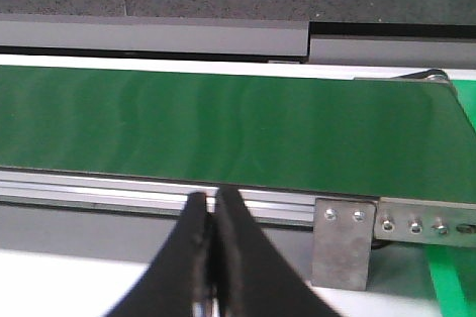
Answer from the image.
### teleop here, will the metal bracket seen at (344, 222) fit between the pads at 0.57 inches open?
Nope.

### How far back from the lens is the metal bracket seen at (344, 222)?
Its depth is about 29.3 centimeters.

